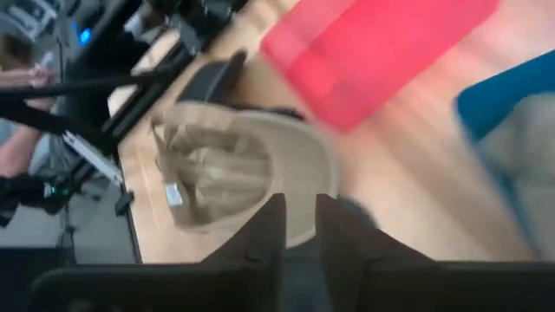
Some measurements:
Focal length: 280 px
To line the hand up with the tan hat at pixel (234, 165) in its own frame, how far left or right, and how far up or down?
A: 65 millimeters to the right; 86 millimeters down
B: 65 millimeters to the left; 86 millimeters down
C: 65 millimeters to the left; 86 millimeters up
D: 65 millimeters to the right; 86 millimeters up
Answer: B: 65 millimeters to the left; 86 millimeters down
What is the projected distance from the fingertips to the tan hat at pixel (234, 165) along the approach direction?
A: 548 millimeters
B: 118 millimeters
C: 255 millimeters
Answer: C: 255 millimeters
